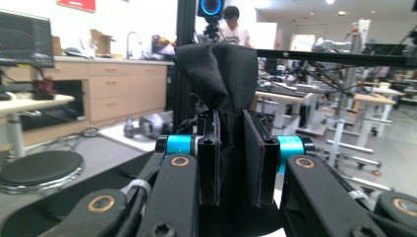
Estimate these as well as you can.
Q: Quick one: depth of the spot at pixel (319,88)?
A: Approximately 184 cm.
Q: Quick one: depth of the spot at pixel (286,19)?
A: Approximately 461 cm.
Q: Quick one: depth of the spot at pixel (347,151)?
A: Approximately 259 cm.
